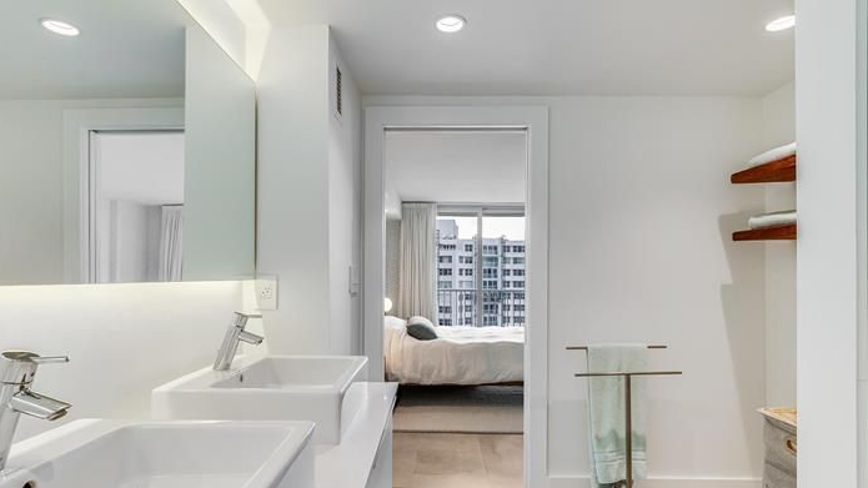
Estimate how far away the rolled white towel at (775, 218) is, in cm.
218.4
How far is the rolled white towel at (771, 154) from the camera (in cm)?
213.3
